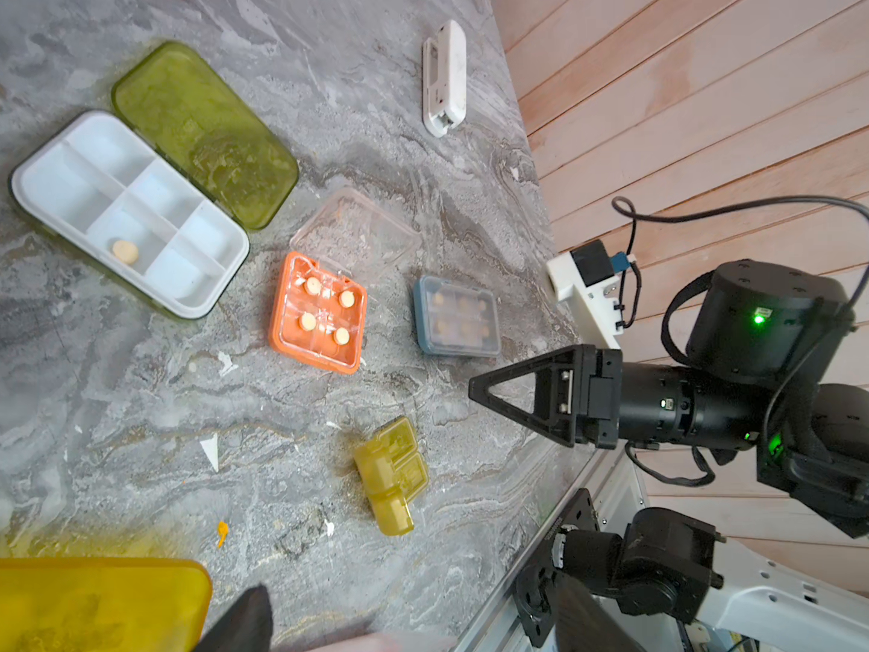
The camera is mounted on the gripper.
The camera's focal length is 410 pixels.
What sign is the lid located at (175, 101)'s horizontal offset from centre if rightward counts as positive, negative or positive?
negative
If the lid swapped spots with whatever lies at the centre of the frame, would the lid head right or left?
right
